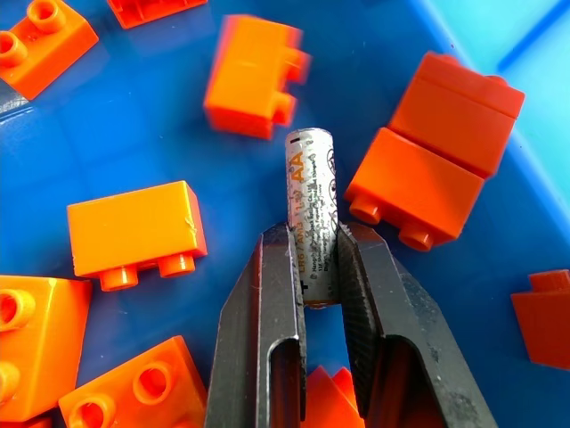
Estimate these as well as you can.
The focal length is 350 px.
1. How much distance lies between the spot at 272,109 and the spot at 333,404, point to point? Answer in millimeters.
The distance is about 81 millimeters.
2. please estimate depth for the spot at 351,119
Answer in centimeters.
Around 11.8 centimeters.
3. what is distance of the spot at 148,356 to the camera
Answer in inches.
Around 3.5 inches.
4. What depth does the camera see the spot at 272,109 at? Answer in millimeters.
I'd say 102 millimeters.
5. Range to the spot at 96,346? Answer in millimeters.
Around 100 millimeters.
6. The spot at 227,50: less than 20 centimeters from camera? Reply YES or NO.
YES
